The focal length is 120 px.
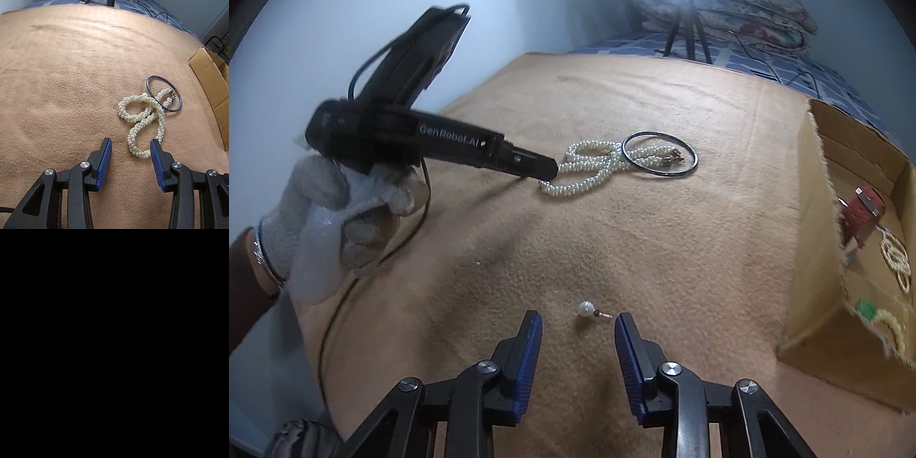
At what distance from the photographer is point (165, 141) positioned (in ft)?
0.475

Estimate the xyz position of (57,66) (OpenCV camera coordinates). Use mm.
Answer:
(-83, -66, 151)

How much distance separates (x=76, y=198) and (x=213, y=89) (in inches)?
11.39

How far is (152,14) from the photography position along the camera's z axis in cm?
46.5

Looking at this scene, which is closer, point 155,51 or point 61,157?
point 61,157

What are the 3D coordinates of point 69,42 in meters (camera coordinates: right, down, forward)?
(-0.084, -0.125, 0.178)

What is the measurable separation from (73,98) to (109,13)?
12.38 inches

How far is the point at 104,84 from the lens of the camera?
0.520 feet

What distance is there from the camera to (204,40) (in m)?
1.446

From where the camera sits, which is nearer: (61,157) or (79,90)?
(61,157)

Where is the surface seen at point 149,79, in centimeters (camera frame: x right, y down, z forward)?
(5.6, -5.6, 18.4)

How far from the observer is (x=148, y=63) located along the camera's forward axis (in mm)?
205

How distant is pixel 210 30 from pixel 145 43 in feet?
7.312

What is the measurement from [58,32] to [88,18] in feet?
0.338

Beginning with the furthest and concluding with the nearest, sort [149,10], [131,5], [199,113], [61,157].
[149,10] → [131,5] → [199,113] → [61,157]

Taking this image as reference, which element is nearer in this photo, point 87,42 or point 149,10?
point 87,42

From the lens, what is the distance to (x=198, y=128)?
0.560 ft

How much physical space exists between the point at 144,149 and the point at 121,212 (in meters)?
0.077

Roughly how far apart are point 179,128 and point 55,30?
29.1 centimetres

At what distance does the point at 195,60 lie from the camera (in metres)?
0.235

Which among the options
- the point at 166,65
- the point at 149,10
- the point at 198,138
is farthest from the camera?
the point at 149,10

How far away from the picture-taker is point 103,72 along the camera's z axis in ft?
0.549

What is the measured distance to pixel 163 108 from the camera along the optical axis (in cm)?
16.4
